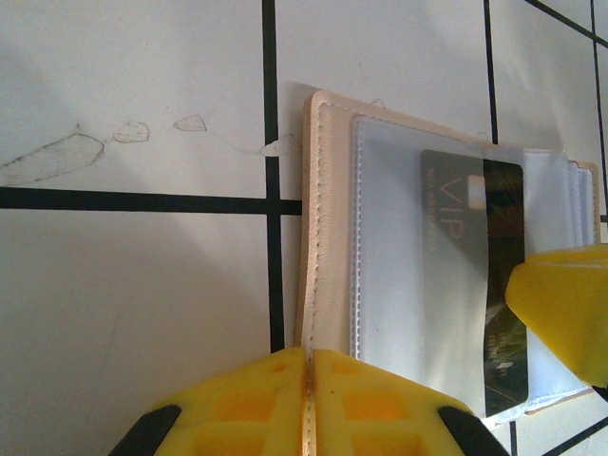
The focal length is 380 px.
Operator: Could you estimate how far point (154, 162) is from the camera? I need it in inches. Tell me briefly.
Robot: The distance between the lens and point (154, 162) is 3.2 in.
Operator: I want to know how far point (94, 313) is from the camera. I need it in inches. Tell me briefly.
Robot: From where the picture was taken, point (94, 313) is about 2.9 in away.
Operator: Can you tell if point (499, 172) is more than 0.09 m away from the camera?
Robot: Yep.
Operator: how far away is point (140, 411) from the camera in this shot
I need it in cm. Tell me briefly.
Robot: The distance between the lens and point (140, 411) is 7.7 cm.
